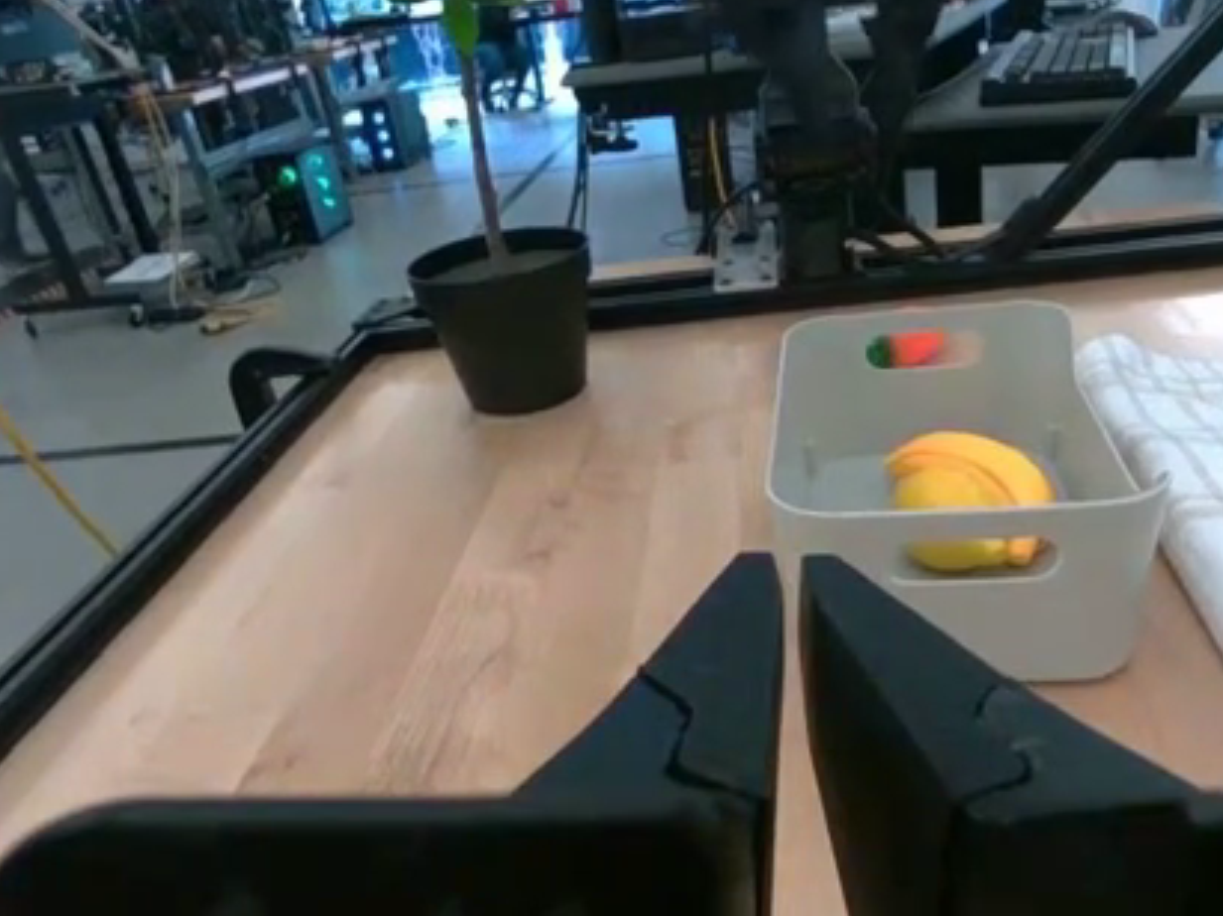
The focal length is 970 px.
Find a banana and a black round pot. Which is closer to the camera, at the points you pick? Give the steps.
Banana: at (953, 453), depth: about 43.5 cm
Black round pot: at (510, 313), depth: about 59.9 cm
Comparison: 43.5 < 59.9
Answer: banana
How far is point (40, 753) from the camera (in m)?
0.390
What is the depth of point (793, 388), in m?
0.462
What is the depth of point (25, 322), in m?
3.930
